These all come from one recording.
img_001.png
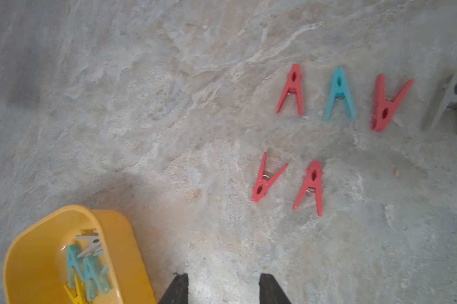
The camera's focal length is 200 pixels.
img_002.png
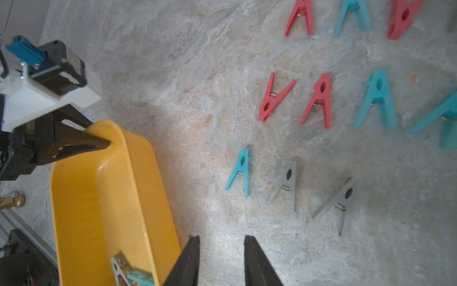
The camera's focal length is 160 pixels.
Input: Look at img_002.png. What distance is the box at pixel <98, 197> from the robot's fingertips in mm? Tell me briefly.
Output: 293 mm in a straight line.
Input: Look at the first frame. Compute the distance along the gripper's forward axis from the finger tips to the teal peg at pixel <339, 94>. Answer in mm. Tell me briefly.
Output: 170 mm or so.
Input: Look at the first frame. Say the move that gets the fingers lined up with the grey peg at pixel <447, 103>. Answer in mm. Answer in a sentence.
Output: It needs 215 mm right and 54 mm up.
